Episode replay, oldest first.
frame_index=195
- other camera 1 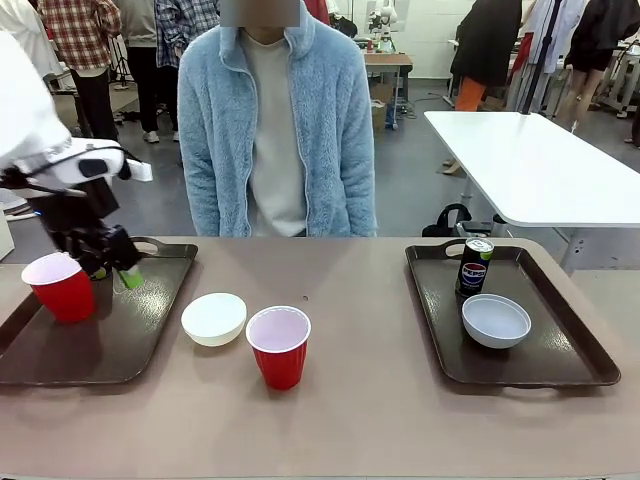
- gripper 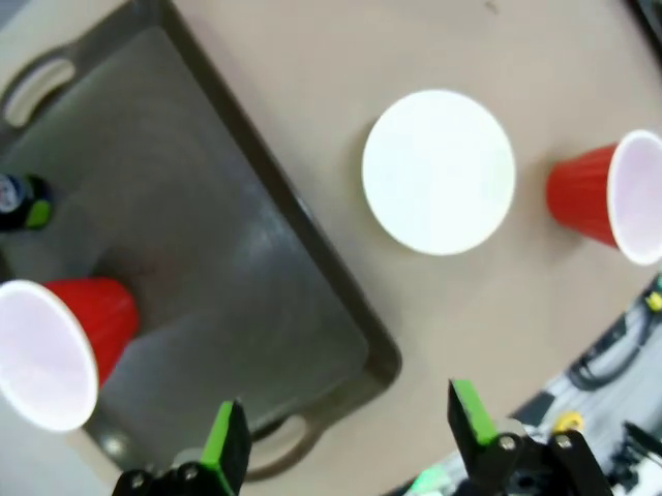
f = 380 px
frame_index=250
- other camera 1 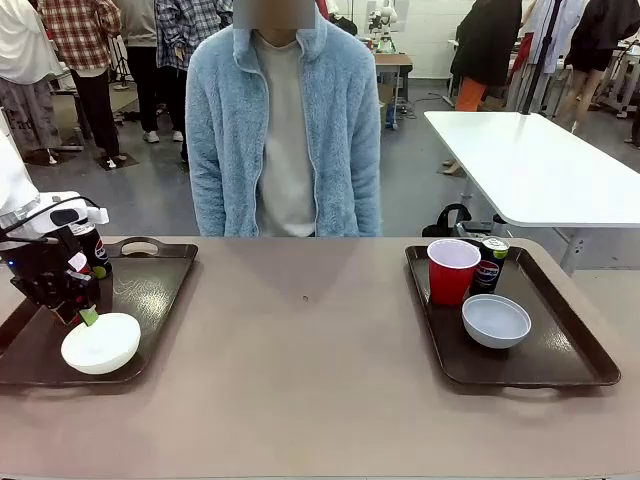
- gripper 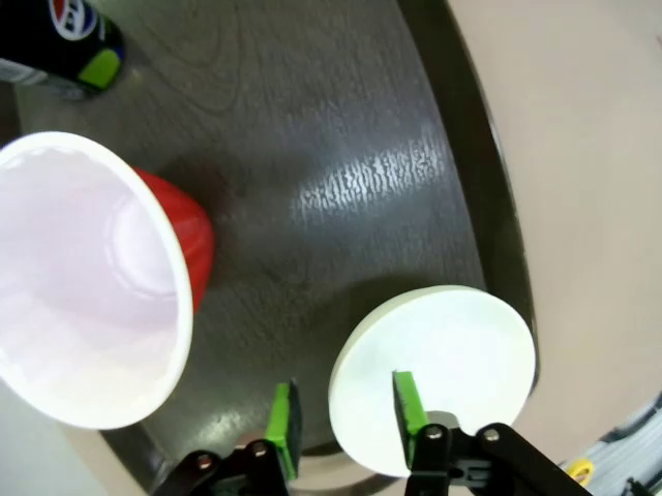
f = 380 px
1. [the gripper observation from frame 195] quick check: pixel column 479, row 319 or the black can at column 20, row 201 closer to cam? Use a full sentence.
Looking at pixel column 479, row 319 and the black can at column 20, row 201, what sits nearer the lens is the black can at column 20, row 201.
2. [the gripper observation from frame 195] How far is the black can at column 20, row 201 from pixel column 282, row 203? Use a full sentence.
The estimated distance from pixel column 282, row 203 to the black can at column 20, row 201 is 0.209 m.
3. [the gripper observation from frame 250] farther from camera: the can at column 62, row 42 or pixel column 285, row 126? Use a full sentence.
Of the can at column 62, row 42 and pixel column 285, row 126, the one with the larger depth is pixel column 285, row 126.
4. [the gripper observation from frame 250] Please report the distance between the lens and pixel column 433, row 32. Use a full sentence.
Pixel column 433, row 32 is at a depth of 0.185 m.
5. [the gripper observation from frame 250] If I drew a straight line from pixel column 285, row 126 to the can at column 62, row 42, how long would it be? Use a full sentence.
Taking depth into account, pixel column 285, row 126 and the can at column 62, row 42 are 0.119 m apart.
